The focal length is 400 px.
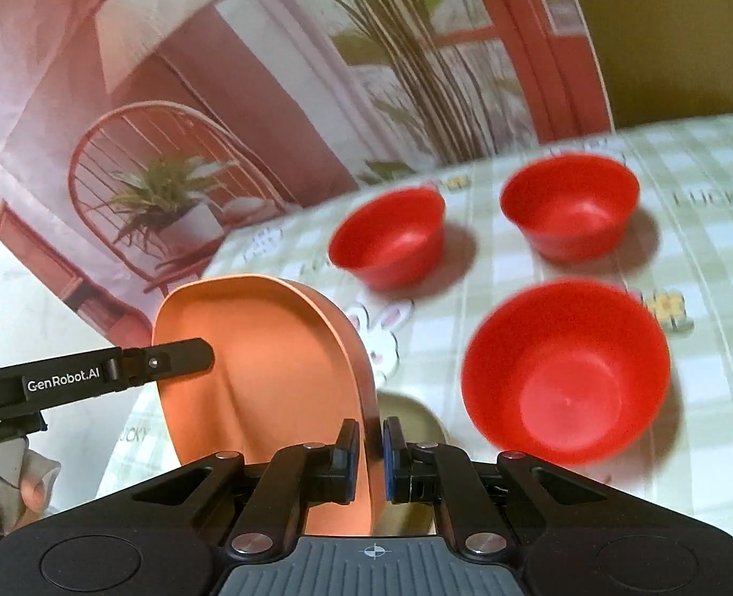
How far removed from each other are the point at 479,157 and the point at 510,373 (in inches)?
15.60

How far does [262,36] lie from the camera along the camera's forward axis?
42.6cm

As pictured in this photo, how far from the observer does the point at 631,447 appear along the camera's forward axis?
0.18 metres

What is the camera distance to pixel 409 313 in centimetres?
35.0

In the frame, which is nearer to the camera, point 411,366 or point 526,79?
point 411,366

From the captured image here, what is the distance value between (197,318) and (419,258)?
0.20 metres

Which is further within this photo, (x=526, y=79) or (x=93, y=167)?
(x=93, y=167)

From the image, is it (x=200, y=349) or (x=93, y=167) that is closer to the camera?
(x=200, y=349)

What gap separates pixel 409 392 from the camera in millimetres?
292

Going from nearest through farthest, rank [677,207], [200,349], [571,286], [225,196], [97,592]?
1. [97,592]
2. [200,349]
3. [571,286]
4. [677,207]
5. [225,196]

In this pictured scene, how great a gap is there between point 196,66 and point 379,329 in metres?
0.45

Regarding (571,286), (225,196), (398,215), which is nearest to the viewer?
(571,286)

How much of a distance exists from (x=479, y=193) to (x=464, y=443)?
286 mm

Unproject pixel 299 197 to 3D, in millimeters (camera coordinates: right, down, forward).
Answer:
(-114, -172, 660)

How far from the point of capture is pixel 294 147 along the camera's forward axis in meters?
0.58

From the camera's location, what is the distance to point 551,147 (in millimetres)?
436

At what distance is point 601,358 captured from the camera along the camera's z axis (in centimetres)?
22.5

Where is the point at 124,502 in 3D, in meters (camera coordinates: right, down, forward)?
(-0.046, 0.037, 0.058)

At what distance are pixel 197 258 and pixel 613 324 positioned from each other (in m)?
0.78

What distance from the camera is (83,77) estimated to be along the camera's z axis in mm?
440

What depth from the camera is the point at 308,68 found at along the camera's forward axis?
18.34 inches

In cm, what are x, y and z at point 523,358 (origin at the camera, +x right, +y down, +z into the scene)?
(10.3, 3.9, 24.6)

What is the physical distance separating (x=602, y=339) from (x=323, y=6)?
1.521ft
